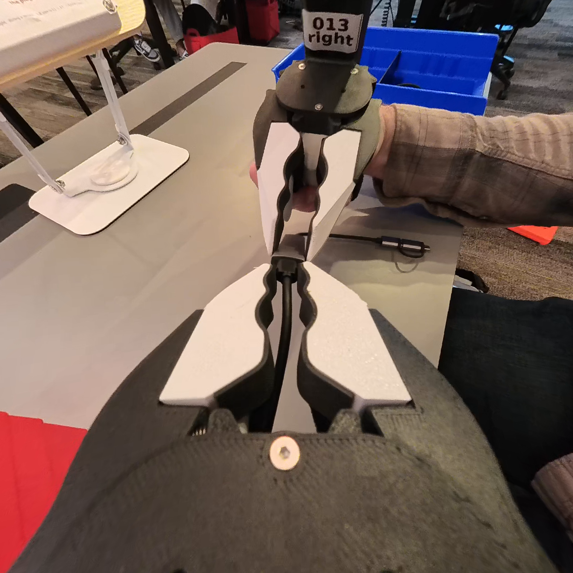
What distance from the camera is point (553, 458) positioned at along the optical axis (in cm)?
22.3

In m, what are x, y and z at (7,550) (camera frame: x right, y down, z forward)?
(-0.131, 0.123, 0.112)

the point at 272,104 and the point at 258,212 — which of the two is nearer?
the point at 272,104

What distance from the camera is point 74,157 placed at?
0.447m

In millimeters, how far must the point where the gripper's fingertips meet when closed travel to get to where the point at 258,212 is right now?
230

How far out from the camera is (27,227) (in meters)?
0.356

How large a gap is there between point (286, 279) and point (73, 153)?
568 millimetres

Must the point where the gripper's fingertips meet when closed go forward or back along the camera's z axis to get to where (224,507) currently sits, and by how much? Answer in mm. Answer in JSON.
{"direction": "back", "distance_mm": 101}

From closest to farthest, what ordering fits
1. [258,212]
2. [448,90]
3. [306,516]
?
[306,516]
[258,212]
[448,90]

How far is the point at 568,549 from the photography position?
183 mm

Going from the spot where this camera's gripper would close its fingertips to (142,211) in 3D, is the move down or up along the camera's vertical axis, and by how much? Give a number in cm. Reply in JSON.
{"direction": "up", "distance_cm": 10.3}

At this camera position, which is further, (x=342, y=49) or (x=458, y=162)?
(x=458, y=162)

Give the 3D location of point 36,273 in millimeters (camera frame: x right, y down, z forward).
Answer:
(-323, -17, 311)

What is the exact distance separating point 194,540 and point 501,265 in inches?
57.16

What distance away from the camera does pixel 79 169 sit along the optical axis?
0.415 metres

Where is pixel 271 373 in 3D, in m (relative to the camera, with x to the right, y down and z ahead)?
(-0.005, 0.029, 0.079)

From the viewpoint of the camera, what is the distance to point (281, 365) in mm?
105

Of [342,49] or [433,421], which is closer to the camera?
[433,421]

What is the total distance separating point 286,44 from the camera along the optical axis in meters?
2.646

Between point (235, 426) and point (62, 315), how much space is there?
0.333 metres

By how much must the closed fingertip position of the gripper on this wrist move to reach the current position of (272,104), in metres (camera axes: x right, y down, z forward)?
(-0.011, -0.129, 0.042)

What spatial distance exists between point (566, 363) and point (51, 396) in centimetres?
51.6

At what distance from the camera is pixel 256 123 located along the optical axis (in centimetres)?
18.3

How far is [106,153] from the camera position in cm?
43.5

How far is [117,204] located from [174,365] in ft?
1.304

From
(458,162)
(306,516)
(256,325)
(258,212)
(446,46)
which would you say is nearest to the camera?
(306,516)
